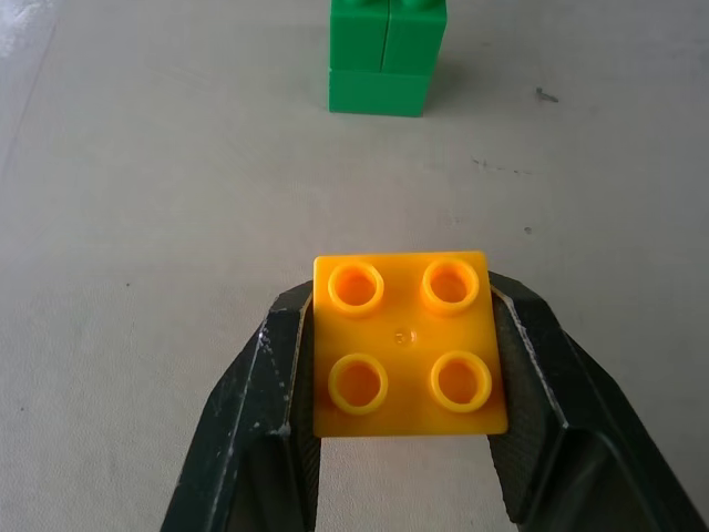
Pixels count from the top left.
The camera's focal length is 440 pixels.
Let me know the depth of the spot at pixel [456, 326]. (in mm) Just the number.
78

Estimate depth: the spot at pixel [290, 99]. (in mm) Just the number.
149

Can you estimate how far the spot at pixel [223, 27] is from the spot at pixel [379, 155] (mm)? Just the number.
79

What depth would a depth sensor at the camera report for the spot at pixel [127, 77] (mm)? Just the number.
152

